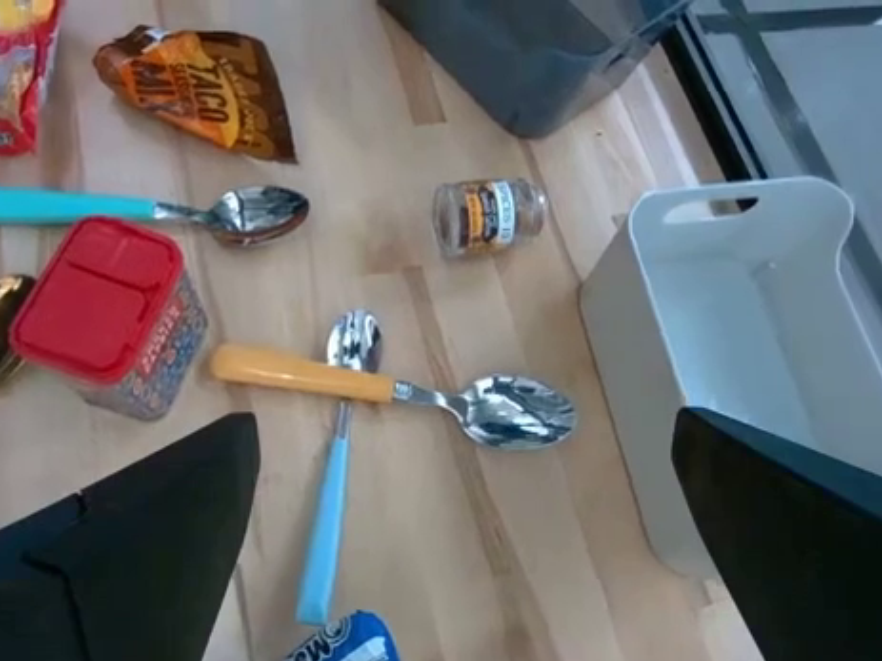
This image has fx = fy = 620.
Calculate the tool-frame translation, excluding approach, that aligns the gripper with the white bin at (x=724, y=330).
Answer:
To line the gripper up with the white bin at (x=724, y=330) in its own frame, it should move 17.4 cm to the right and 7.3 cm down.
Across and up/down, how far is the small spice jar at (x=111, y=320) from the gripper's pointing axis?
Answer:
The sideways and vertical offset from the gripper's axis to the small spice jar at (x=111, y=320) is 13.3 cm to the left and 2.3 cm down.
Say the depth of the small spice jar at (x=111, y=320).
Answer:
Roughly 24.2 cm from the viewpoint.
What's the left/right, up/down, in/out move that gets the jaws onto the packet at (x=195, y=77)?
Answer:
13.5 cm to the left, 7.1 cm up and 26.7 cm forward in the gripper frame.
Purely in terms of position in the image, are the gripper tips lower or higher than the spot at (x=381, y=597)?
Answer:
In the image, the gripper tips appear higher than the spot at (x=381, y=597).
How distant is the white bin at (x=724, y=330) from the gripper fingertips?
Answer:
The white bin is 32.5 cm away.
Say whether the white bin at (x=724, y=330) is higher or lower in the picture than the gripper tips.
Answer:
The white bin at (x=724, y=330) is higher in the picture.
